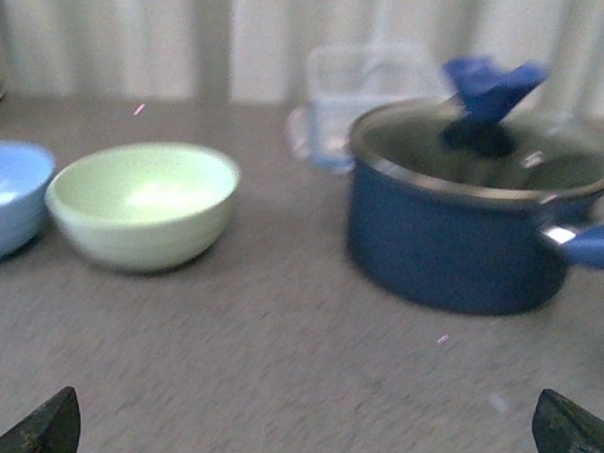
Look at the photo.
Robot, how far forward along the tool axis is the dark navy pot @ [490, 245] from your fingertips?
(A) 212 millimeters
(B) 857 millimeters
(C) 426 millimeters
A
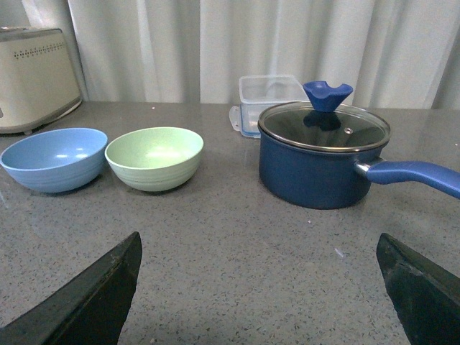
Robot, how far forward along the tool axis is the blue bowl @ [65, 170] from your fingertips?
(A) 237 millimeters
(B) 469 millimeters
A
